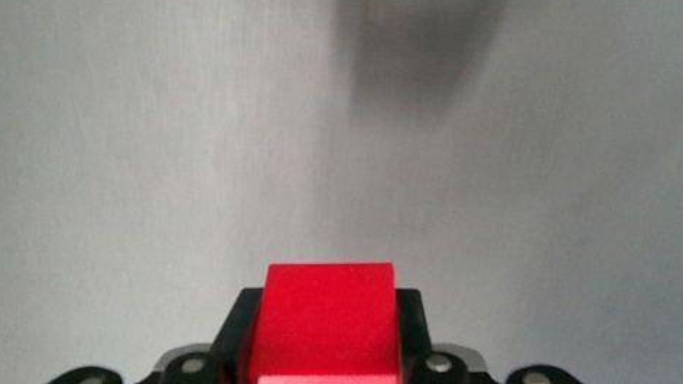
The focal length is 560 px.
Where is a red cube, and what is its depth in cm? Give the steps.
Pixel: (321, 341)
Opposite edges: (249, 358), (402, 358)
Size in the image = 402 - 249 = 153 px
Actual size ≈ 3.5 cm
Distance = focal length · actual size / size in the image = 560 · 3.5 / 153 = 12.8 cm
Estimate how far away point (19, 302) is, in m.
0.27
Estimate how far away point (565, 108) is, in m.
0.21
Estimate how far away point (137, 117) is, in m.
0.21
